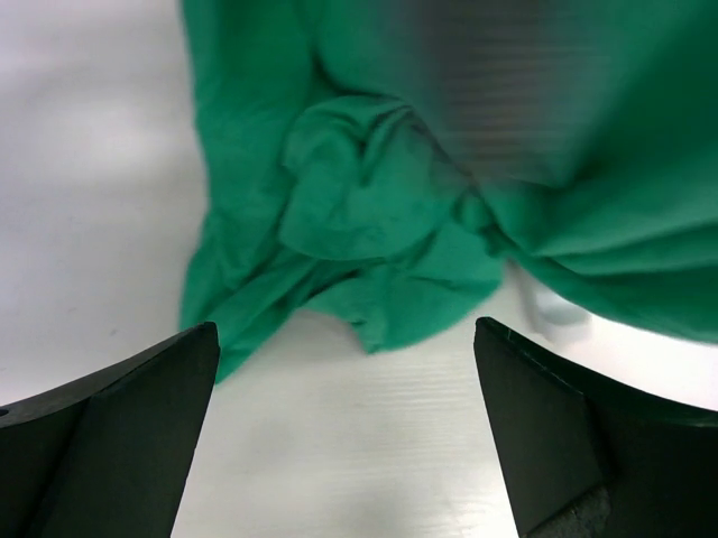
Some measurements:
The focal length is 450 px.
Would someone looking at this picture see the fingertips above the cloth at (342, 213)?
no
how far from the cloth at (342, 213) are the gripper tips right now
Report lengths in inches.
6.0 in
